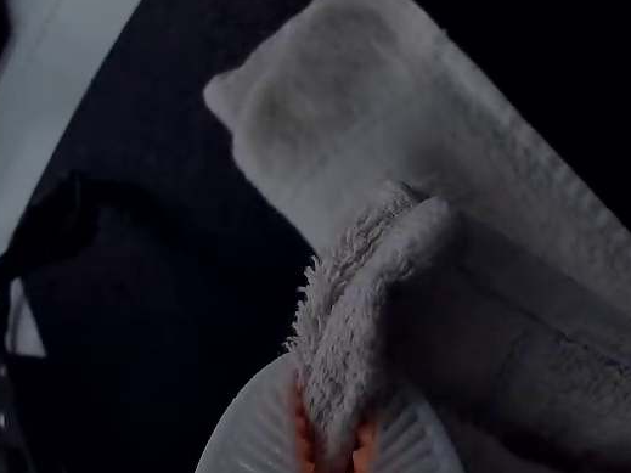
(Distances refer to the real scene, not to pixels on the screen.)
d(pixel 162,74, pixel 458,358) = 27.5 cm
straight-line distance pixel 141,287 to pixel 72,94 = 22.8 cm
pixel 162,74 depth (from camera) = 38.7 cm
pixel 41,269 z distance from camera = 45.1 cm
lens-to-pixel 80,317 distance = 40.1 cm
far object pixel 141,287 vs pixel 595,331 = pixel 141,287
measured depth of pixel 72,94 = 50.4 cm
